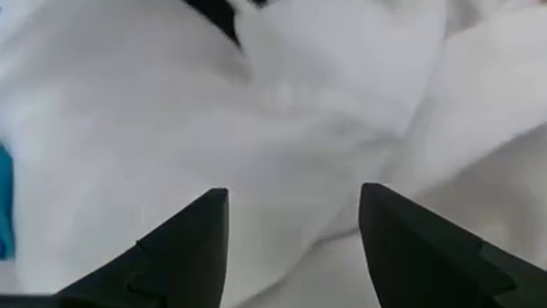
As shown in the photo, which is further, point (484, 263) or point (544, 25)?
point (544, 25)

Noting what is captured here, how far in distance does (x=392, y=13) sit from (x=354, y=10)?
11 mm

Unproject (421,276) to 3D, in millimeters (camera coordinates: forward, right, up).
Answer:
(79, 26, -21)

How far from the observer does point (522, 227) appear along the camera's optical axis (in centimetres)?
16.3

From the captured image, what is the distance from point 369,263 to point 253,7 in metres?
0.078

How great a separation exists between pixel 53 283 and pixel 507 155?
0.617ft

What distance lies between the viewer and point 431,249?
0.245 feet

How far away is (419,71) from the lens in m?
0.118

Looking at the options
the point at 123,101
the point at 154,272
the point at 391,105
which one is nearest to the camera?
the point at 154,272

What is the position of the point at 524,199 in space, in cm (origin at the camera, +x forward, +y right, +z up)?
(16.2, 8.9, -1.6)

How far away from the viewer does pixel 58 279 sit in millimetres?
187

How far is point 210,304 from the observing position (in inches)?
3.26

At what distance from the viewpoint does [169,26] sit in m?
0.171

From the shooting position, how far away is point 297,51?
0.123 meters

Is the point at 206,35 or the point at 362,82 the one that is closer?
the point at 362,82

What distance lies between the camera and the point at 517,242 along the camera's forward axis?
0.163 metres

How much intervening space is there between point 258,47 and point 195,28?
46mm

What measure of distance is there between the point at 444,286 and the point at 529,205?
0.360 ft

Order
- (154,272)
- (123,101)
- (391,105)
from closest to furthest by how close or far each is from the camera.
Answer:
(154,272)
(391,105)
(123,101)

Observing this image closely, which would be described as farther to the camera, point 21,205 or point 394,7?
point 21,205

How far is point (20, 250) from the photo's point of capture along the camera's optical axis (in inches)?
7.81

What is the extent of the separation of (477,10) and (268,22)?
0.232 feet

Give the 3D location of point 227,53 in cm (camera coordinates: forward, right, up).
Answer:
(15.9, -1.7, 3.6)
